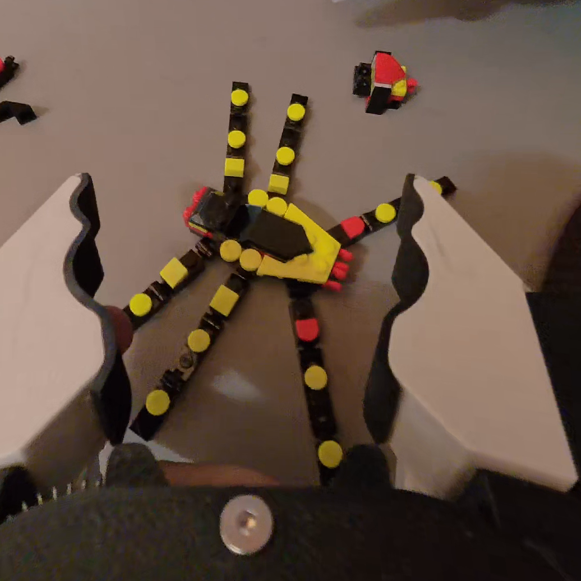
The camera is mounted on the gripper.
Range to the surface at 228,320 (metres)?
It's about 0.176 metres away.
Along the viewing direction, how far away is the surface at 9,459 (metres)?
About 0.062 metres from the camera.
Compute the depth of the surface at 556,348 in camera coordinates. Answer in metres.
Estimated at 0.083 metres.
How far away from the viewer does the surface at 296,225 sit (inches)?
Roughly 6.6 inches from the viewpoint.
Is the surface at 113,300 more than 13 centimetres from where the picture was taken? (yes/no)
Yes
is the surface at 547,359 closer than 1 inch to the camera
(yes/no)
No
